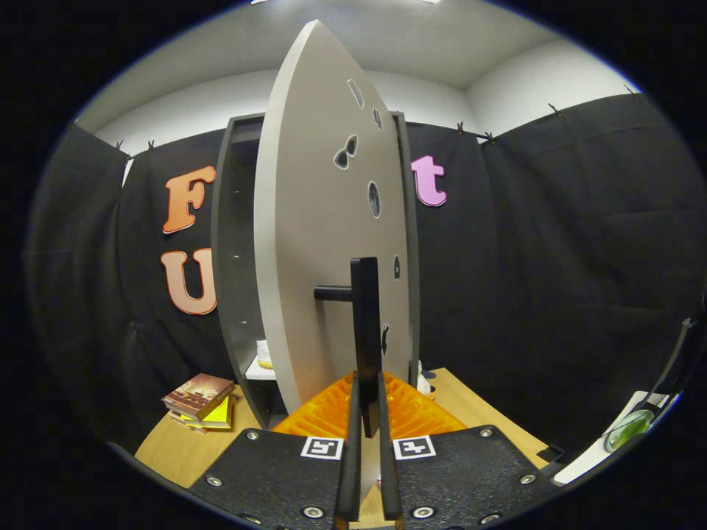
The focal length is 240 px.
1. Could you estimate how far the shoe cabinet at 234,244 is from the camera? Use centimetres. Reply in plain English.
Along the camera's viewing axis, the shoe cabinet at 234,244 is 43.9 cm out.
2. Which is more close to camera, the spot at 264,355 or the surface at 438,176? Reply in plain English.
In the comparison between the spot at 264,355 and the surface at 438,176, the closer to the camera is the spot at 264,355.
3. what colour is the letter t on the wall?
pink
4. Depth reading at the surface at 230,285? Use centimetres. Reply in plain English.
As far as I can tell, the surface at 230,285 is 40.3 cm from the camera.
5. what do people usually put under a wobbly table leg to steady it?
a folded piece of paper or card
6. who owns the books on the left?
Can't tell who owns them from a photo.
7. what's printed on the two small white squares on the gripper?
black square marker patterns
